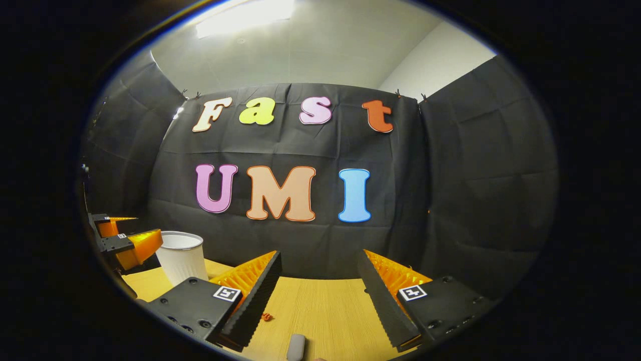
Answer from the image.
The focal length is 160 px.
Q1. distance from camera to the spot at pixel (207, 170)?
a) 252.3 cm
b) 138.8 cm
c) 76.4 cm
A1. c

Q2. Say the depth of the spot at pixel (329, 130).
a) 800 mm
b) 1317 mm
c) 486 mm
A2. a

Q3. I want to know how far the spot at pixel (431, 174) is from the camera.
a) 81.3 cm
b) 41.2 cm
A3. a

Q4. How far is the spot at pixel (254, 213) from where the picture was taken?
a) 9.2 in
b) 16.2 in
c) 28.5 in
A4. c

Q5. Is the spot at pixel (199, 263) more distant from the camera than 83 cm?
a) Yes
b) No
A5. b

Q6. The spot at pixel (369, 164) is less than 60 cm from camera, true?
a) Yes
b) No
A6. b

